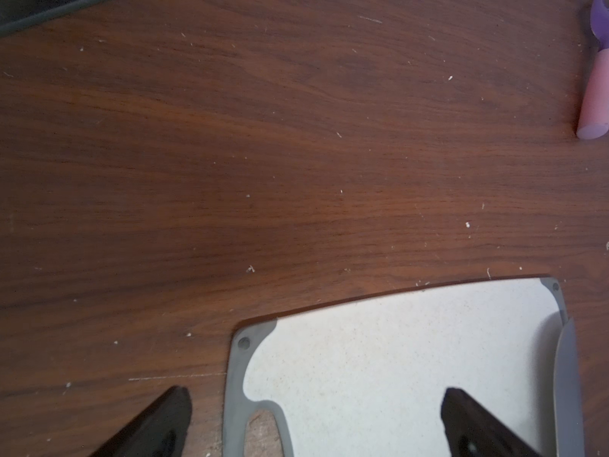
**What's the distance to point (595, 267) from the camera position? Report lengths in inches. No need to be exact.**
Approx. 11 inches

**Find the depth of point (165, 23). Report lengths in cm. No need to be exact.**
Approx. 18 centimetres

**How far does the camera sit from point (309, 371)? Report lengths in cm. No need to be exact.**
Approx. 18 centimetres

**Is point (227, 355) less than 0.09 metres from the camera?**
No

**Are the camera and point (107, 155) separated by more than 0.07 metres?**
Yes

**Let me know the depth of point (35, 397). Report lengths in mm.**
Approx. 139 millimetres

